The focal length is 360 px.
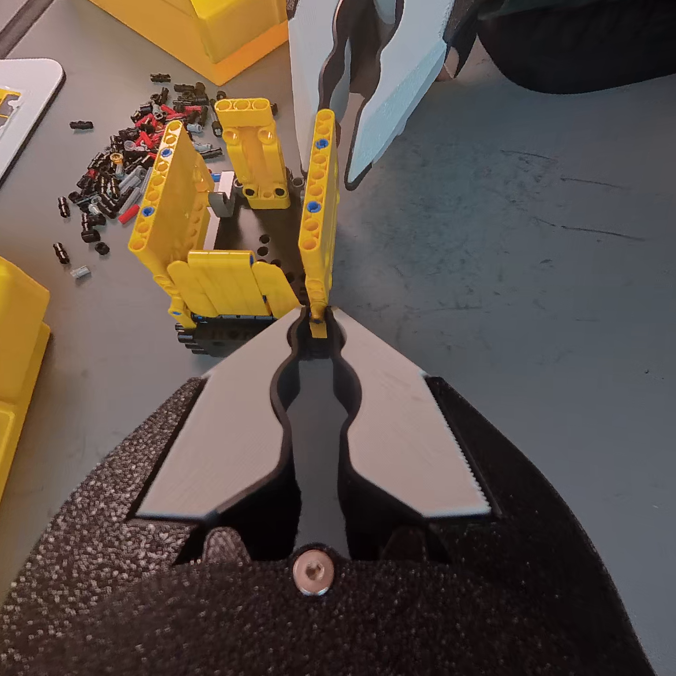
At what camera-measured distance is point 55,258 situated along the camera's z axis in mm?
226

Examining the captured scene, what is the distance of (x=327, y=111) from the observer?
147mm

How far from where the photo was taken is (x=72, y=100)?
291mm

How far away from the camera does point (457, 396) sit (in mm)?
92

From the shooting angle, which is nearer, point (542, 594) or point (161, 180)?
point (542, 594)

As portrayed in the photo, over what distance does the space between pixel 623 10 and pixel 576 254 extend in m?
0.183

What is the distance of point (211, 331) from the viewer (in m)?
0.171

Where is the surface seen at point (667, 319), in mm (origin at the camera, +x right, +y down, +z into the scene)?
(165, -9, 187)

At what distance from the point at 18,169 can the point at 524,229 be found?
36.0 cm

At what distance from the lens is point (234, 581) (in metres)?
0.049

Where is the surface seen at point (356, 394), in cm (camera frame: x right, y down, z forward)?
(0.4, 1.6, 9.7)

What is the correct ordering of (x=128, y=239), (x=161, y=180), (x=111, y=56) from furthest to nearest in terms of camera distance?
(x=111, y=56)
(x=128, y=239)
(x=161, y=180)

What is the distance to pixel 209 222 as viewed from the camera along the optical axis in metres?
0.192

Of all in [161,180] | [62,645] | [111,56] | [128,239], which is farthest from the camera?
[111,56]

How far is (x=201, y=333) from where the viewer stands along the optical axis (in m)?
0.171

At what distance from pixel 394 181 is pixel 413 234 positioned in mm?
44

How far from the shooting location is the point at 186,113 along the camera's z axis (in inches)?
10.61

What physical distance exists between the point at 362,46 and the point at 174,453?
22.1 centimetres

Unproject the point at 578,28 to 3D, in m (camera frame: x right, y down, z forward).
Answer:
(0.159, -0.206, 0.250)

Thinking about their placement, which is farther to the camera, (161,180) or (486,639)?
(161,180)

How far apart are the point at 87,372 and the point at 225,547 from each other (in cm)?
18.3

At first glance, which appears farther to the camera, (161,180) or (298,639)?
(161,180)

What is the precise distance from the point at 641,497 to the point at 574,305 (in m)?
0.093
